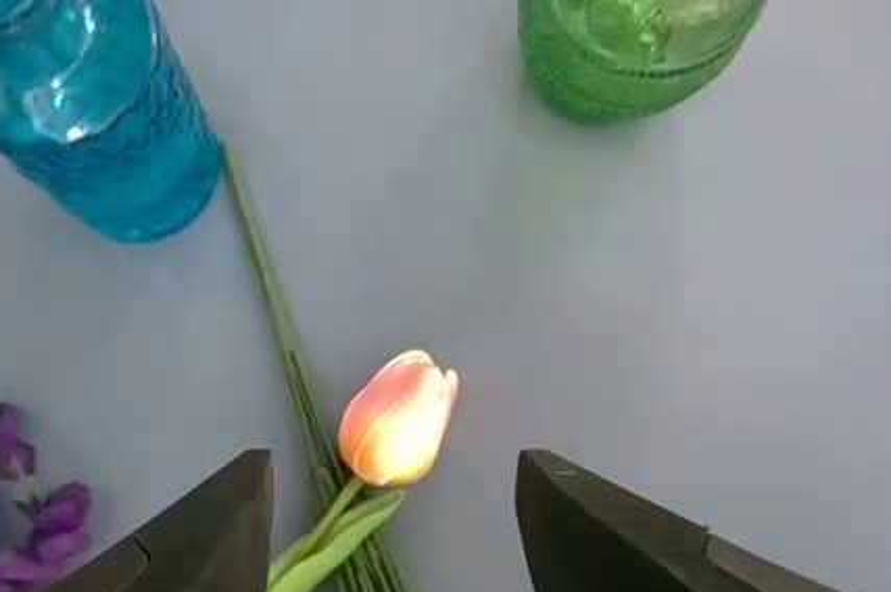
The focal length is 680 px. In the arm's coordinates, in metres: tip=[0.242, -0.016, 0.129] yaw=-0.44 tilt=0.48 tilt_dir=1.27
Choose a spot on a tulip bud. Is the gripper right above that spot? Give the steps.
Tulip bud: at (399, 409)
Going straight down, the gripper lands at: (406, 468)
Gap right in the image: about -0.002 m
Gap up in the image: about 0.019 m
Image right, in the arm's axes = (cos(yaw), sin(yaw)) = (cos(-0.44), sin(-0.44)) = (0.905, -0.426)
Image up, in the arm's axes = (-sin(yaw), cos(yaw)) = (0.426, 0.905)
Move = gap right * image right + gap up * image up = -0.002 * (0.905, -0.426) + 0.019 * (0.426, 0.905) = (0.006, 0.018) m
Goal = tip + move = (0.242, -0.016) + (0.006, 0.018) = (0.248, 0.002) m
Distance to move = sqrt(0.006^2 + 0.018^2) = 0.019 m
Lined up (within 0.02 m)? 0.019 < 0.02, so yes
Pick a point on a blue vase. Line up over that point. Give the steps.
Blue vase: at (65, 84)
Going straight down, the gripper lands at: (406, 468)
Gap right in the image: about -0.087 m
Gap up in the image: about 0.098 m
Image right, in the arm's axes = (cos(yaw), sin(yaw)) = (cos(-0.44), sin(-0.44)) = (0.905, -0.426)
Image up, in the arm's axes = (-sin(yaw), cos(yaw)) = (0.426, 0.905)
Move = gap right * image right + gap up * image up = -0.087 * (0.905, -0.426) + 0.098 * (0.426, 0.905) = (-0.037, 0.126) m
Goal = tip + move = (0.242, -0.016) + (-0.037, 0.126) = (0.205, 0.110) m
Distance to move = sqrt((-0.037)^2 + 0.126^2) = 0.131 m
Already lined up (within 0.02 m)? 0.131 >= 0.02, so no
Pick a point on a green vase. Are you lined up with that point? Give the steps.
Green vase: at (627, 55)
Going straight down, the gripper lands at: (406, 468)
Gap right in the image: about 0.067 m
Gap up in the image: about 0.123 m
Image right, in the arm's axes = (cos(yaw), sin(yaw)) = (cos(-0.44), sin(-0.44)) = (0.905, -0.426)
Image up, in the arm's axes = (-sin(yaw), cos(yaw)) = (0.426, 0.905)
Move = gap right * image right + gap up * image up = 0.067 * (0.905, -0.426) + 0.123 * (0.426, 0.905) = (0.113, 0.083) m
Goal = tip + move = (0.242, -0.016) + (0.113, 0.083) = (0.355, 0.067) m
Distance to move = sqrt(0.113^2 + 0.083^2) = 0.140 m
Lined up (within 0.02 m)? 0.140 >= 0.02, so no
